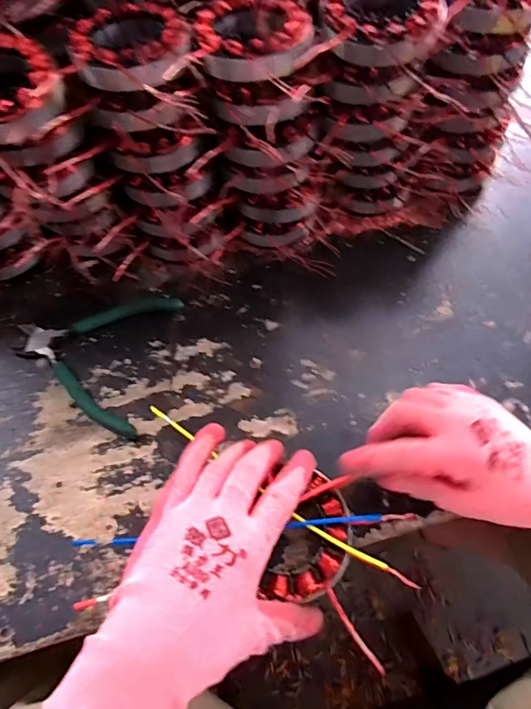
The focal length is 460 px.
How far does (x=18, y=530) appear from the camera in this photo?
0.35 meters

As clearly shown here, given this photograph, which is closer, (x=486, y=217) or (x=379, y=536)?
(x=379, y=536)

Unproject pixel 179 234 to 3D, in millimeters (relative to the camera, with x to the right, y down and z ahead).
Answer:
(-78, -109, 414)

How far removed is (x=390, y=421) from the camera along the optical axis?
312 mm

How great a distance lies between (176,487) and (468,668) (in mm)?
755

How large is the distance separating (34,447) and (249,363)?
189mm

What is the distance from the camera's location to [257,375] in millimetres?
403

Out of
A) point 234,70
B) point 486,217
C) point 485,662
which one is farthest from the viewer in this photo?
point 485,662

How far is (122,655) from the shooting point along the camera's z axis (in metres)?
0.23

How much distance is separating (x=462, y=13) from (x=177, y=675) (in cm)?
46.0

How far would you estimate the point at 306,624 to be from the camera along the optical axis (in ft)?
0.97

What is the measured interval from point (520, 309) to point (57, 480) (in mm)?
423

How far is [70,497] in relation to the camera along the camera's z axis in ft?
1.18

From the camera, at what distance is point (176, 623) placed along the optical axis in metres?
0.23

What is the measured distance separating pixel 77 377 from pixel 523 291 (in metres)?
0.41

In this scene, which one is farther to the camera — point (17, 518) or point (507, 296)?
point (507, 296)

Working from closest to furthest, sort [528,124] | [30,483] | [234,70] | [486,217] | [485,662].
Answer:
[234,70] → [30,483] → [486,217] → [528,124] → [485,662]

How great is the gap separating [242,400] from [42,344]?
0.19 metres

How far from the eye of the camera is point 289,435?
0.38 m

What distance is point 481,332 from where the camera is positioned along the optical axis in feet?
1.36

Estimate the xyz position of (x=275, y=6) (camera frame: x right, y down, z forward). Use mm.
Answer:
(8, -266, 337)

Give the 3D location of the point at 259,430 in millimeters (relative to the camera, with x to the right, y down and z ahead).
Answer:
(-5, 61, 379)
